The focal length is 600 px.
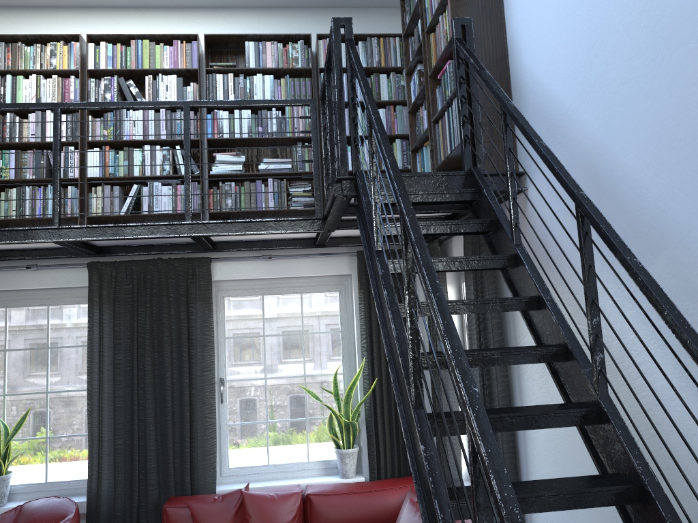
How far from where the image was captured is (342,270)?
495 centimetres

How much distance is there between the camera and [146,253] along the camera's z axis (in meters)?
4.73

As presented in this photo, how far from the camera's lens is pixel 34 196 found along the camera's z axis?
4517 mm

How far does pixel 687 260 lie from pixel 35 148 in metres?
4.57

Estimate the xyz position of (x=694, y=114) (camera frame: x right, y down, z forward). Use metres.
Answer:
(1.02, -0.36, 1.78)

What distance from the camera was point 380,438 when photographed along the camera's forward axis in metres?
4.66

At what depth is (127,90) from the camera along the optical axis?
4716 mm

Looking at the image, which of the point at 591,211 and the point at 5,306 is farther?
the point at 5,306

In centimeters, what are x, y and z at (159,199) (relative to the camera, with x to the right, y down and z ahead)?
(-144, -29, 461)

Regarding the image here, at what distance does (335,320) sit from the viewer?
5.03 metres

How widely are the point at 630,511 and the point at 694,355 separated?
582 mm

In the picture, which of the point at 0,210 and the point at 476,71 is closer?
the point at 476,71

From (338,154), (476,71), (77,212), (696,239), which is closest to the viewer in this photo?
(696,239)

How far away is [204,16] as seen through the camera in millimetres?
5132

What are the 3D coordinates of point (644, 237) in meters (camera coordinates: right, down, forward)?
(1.00, 0.00, 2.05)

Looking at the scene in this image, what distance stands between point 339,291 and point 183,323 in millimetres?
1278

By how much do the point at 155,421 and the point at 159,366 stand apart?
0.41 meters

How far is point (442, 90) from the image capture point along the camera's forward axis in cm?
353

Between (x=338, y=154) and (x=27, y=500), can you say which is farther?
(x=27, y=500)

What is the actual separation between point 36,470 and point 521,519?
4.70 meters

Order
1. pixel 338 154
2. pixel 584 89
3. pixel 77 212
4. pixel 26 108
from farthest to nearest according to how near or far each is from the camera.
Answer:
pixel 77 212 > pixel 26 108 > pixel 338 154 > pixel 584 89

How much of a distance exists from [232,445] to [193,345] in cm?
88

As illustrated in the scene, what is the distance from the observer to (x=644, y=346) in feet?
5.20
